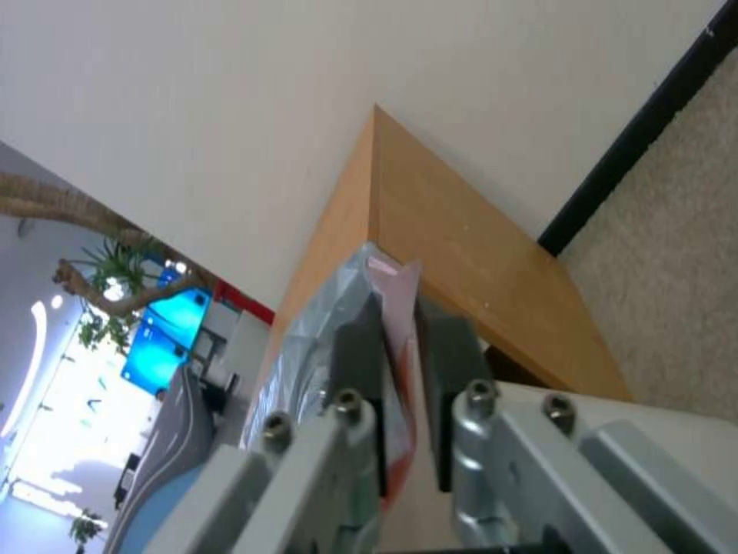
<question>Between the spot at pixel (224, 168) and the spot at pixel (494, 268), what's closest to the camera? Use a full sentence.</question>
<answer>Checking the spot at pixel (224, 168) against the spot at pixel (494, 268), the one with less depth is the spot at pixel (494, 268).</answer>
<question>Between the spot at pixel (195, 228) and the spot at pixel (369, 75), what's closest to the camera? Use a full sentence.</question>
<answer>Checking the spot at pixel (195, 228) against the spot at pixel (369, 75), the one with less depth is the spot at pixel (369, 75).</answer>
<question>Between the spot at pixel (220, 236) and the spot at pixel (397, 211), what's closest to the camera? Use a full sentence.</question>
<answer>Checking the spot at pixel (220, 236) against the spot at pixel (397, 211), the one with less depth is the spot at pixel (397, 211).</answer>
